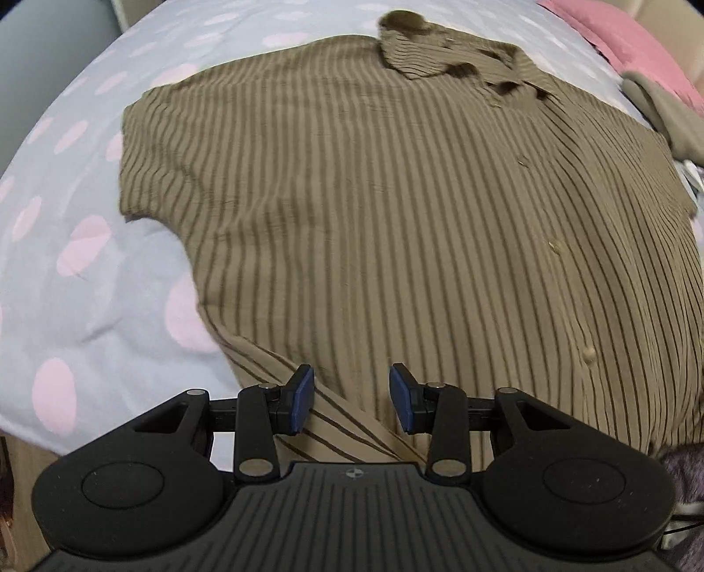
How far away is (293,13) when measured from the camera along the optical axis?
0.45 metres

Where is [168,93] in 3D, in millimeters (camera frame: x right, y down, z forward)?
(-233, -246, 301)

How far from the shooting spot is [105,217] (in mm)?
244

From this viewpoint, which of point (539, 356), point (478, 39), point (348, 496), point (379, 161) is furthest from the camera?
point (478, 39)

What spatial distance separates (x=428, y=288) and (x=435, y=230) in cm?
5.1

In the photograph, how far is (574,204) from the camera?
255mm

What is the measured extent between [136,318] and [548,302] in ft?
1.00

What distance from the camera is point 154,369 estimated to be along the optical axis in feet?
0.63

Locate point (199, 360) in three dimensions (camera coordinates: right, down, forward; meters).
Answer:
(-0.104, 0.045, 0.197)

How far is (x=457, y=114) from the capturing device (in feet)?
0.94

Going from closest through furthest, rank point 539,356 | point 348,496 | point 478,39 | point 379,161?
point 348,496 → point 539,356 → point 379,161 → point 478,39

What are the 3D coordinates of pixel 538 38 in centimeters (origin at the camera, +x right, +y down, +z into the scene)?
(42.7, -59.4, 50.3)

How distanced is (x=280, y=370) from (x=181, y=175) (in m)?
0.20

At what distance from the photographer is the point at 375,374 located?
188 mm

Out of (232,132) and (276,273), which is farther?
(232,132)

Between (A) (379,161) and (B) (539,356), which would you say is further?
(A) (379,161)

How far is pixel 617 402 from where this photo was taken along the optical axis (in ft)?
0.60

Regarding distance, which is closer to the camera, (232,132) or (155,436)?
(155,436)

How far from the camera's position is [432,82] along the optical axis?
0.31 m

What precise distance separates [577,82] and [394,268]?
58.8 cm

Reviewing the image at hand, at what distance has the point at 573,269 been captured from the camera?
0.23 meters

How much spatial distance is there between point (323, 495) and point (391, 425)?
0.440 feet

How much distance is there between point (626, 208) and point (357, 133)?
30.5 cm
